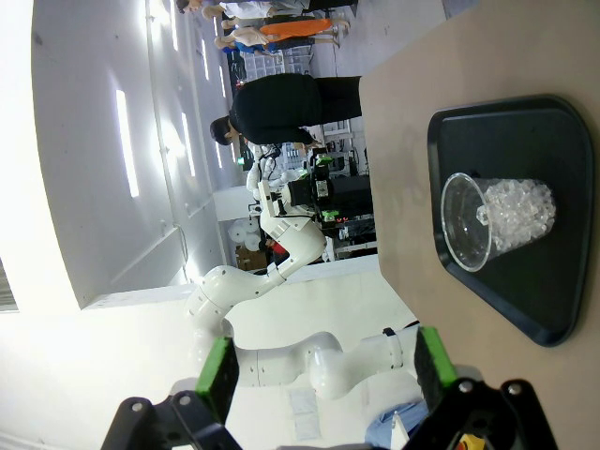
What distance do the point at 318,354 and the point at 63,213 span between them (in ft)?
6.34

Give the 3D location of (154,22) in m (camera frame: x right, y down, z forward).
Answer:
(-1.926, -2.801, 3.494)

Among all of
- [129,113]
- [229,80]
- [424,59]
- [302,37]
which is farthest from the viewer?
[229,80]

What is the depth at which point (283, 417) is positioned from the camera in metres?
2.22

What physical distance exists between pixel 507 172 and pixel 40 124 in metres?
2.34

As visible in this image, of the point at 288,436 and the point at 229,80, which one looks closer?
the point at 288,436

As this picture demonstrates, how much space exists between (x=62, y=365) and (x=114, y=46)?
2.87 meters

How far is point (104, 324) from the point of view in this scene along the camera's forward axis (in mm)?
1805

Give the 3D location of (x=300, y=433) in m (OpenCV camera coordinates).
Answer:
(0.000, 1.529, 2.281)

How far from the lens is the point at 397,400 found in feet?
7.36

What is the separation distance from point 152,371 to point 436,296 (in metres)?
1.91

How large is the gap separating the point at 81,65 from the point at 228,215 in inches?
152.00

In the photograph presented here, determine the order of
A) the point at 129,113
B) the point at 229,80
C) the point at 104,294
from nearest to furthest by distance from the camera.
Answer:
1. the point at 104,294
2. the point at 129,113
3. the point at 229,80

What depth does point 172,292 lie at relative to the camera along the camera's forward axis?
6.362ft

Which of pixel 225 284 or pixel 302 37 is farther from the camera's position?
pixel 302 37

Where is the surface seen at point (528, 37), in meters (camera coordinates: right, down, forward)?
(0.233, -0.202, 0.242)

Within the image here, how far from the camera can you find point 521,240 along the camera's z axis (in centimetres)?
27.1

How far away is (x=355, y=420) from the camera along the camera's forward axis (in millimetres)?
2275

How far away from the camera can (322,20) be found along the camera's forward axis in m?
3.29

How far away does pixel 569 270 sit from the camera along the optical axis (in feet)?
0.85

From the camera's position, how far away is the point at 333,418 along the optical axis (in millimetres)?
2254

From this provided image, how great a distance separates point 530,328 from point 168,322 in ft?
6.09

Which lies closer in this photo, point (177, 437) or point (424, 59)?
point (177, 437)
